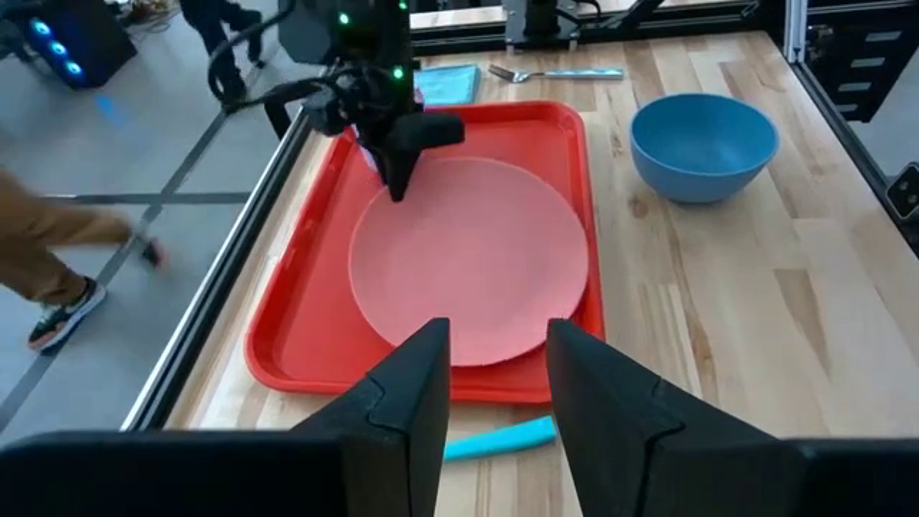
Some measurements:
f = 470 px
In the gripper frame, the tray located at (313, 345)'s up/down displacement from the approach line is 18.7 cm down.
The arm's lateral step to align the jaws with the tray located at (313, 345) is 16.3 cm left.
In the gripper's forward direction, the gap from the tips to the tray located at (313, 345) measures 32.1 cm.
